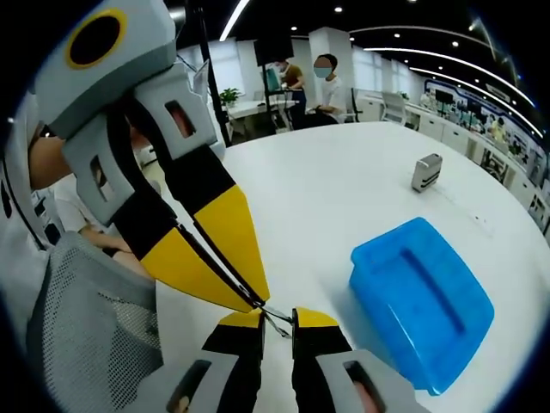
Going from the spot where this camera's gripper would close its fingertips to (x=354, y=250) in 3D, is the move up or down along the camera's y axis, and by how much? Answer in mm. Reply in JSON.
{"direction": "up", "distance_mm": 32}

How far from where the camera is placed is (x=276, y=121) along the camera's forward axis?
6.499 feet

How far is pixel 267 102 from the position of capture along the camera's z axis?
1.441 m

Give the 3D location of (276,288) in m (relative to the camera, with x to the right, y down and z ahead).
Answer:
(-0.001, 0.078, 0.195)

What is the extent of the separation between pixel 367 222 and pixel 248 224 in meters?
0.236

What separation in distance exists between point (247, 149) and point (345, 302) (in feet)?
1.732

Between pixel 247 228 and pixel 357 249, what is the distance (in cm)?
12.8

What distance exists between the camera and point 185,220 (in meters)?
0.309

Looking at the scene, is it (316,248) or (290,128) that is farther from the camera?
(290,128)

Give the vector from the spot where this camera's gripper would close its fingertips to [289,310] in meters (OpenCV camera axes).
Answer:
(0.008, 0.033, 0.048)

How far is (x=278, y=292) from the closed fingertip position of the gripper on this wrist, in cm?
6.8

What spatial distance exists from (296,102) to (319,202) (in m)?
2.010

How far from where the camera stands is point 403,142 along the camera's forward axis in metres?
0.522

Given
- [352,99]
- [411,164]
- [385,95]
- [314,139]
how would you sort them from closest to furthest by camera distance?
[411,164], [314,139], [352,99], [385,95]

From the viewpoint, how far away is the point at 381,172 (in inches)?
14.18

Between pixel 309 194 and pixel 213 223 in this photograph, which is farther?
pixel 309 194

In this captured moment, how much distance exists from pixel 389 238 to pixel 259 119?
2345mm

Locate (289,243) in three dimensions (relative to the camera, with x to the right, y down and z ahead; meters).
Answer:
(0.016, 0.033, 0.242)

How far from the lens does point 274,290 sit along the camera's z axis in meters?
0.193

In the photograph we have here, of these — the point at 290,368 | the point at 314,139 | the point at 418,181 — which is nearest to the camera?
the point at 290,368

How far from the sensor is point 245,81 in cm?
319.0

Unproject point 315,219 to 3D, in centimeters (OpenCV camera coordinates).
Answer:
(5.8, 0.1, 27.1)

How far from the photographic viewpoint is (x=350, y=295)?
0.574 ft

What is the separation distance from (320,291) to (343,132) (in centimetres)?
61.7

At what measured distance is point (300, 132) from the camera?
0.634 m

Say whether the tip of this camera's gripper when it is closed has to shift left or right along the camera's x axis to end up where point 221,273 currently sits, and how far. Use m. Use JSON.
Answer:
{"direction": "left", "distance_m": 0.026}

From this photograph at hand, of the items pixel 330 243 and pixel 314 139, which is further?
pixel 314 139
